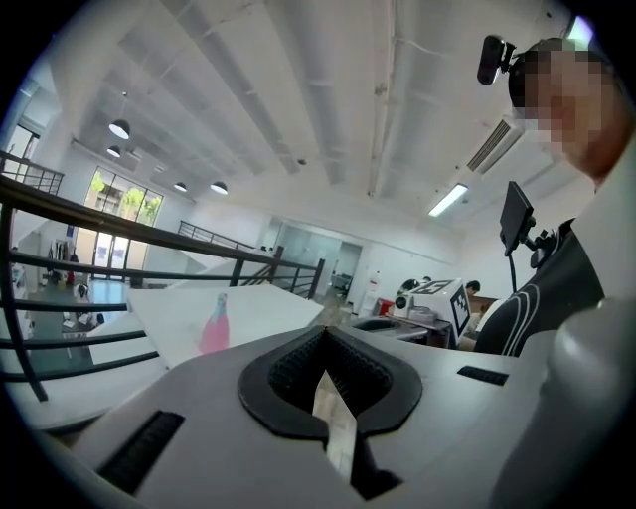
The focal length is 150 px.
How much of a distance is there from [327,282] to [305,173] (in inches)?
167.25

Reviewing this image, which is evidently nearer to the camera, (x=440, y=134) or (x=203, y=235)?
(x=440, y=134)

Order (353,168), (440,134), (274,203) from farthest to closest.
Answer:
(274,203)
(353,168)
(440,134)

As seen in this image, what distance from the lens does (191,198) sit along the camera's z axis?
5.443 metres

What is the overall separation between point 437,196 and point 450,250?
167.0 centimetres

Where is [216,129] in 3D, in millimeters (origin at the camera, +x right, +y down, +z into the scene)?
(-2921, -3459, 2934)

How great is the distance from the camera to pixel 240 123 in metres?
2.800

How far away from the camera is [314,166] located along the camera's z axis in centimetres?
426.2

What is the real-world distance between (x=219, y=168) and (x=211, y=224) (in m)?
2.277

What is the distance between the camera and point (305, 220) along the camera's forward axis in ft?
15.109

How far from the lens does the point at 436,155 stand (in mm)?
2103

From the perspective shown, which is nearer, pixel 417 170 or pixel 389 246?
pixel 417 170

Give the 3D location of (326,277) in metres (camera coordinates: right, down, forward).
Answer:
(0.208, 0.985, 6.131)

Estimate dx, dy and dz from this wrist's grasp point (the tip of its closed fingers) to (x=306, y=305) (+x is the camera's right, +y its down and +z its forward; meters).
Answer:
(-0.138, 0.400, 1.160)

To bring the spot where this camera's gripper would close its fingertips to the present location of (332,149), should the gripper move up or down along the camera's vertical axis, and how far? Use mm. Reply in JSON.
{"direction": "up", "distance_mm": 2554}

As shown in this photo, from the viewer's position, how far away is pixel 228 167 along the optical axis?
475.9 centimetres

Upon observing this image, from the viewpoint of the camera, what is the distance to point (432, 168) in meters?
2.436

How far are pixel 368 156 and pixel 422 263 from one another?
10.349 ft

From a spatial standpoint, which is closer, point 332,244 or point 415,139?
point 415,139

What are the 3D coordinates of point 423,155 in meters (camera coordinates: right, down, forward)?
(1.977, -1.907, 2.260)

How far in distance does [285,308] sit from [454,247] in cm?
495.5

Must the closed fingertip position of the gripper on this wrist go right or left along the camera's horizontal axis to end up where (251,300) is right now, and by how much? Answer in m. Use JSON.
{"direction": "left", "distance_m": 0.486}

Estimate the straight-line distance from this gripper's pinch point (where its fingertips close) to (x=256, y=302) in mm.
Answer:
994

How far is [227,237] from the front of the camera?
5.072m

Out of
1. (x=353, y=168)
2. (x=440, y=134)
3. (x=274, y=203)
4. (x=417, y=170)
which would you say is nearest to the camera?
(x=440, y=134)

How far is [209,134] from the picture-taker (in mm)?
3065

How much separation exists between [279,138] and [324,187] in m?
1.977
